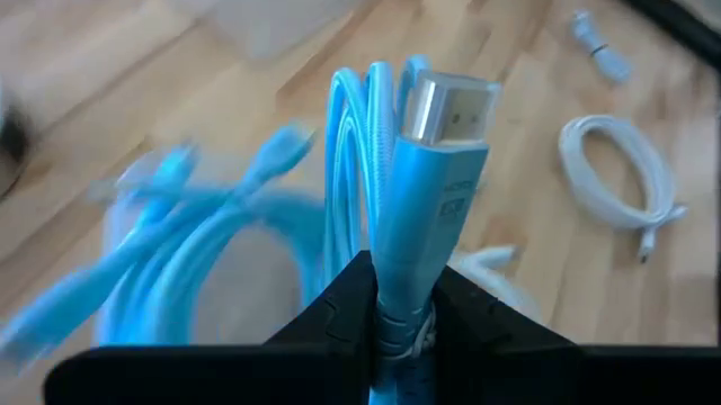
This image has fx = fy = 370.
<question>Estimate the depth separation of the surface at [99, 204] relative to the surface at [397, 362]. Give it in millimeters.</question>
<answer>About 152 mm.</answer>
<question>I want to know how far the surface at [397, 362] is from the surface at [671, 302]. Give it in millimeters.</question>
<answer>About 391 mm.</answer>
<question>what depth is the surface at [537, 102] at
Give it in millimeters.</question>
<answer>About 382 mm.</answer>
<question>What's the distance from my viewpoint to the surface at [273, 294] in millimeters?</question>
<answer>About 245 mm.</answer>
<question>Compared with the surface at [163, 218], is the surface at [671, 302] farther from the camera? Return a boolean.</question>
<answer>True</answer>
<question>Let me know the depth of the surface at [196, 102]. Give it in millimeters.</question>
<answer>About 275 mm.</answer>
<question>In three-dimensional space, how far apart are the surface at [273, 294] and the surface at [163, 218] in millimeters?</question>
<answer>About 85 mm.</answer>
